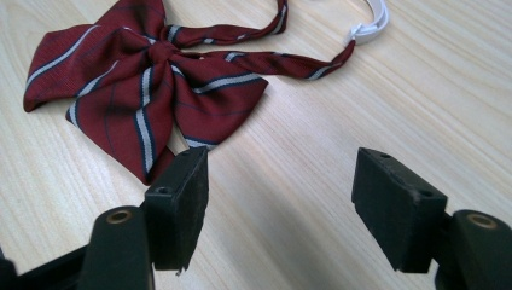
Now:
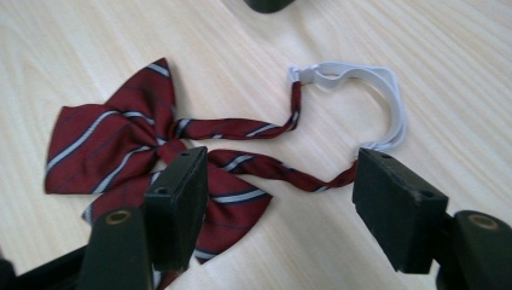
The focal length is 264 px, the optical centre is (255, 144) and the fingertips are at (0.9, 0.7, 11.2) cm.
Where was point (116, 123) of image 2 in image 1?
[105, 32]
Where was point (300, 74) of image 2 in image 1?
out of view
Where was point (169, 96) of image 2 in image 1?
[159, 8]
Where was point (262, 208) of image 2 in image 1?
[258, 93]
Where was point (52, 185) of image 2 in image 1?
[33, 96]
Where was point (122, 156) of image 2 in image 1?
[111, 62]
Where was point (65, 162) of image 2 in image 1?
[49, 73]
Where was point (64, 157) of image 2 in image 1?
[47, 69]
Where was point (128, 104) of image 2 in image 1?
[117, 21]
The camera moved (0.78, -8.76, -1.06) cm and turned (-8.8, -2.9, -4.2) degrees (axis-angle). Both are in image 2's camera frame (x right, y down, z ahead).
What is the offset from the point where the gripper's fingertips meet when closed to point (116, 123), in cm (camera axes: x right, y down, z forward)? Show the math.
In image 1: (105, 32)
Lens distortion: small
Corrected for the turn = (105, 32) rotated by (8.8, 2.9, 4.2) degrees = (121, -27)
Parallax in y = -27 − 123 = -150 px
Pixels from centre = -27 − 144 = -171 px
Depth = (focal length × move down − pixels from centre × move ahead) / parallax = (264 × (-8.76) − (-171) × (-1.06)) / (-150) = (-2312.64 − 181.26) / (-150) = -2493.9 / (-150) = 16.6 cm
Right of the camera = (x − centre x) × depth / focal length = (116 − 255) × 16.6 / 264 = -8.7 cm
Down from the camera = (y − centre y) × depth / focal length = (123 − 144) × 16.6 / 264 = -1.3 cm
Offset = (right, down, depth) − fingertips = (-8.7, -1.3, 16.6) − (0.9, 0.7, 11.2) = (-9.6, -2.0, 5.4) cm
Would the fingertips close on that exact spot? no
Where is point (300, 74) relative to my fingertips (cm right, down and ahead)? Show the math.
In image 1: out of view, so can't triangulate
Depth ≈ 17.0 cm
Right of the camera = (x − centre x) × depth / focal length = (300 − 255) × 17.0 / 264 = 2.9 cm
Down from the camera = (y − centre y) × depth / focal length = (74 − 144) × 17.0 / 264 = -4.5 cm
Offset = (right, down, depth) − fingertips = (2.9, -4.5, 17.0) − (0.9, 0.7, 11.2) = (2.0, -5.2, 5.8) cm
Would the fingertips close on that exact spot? no
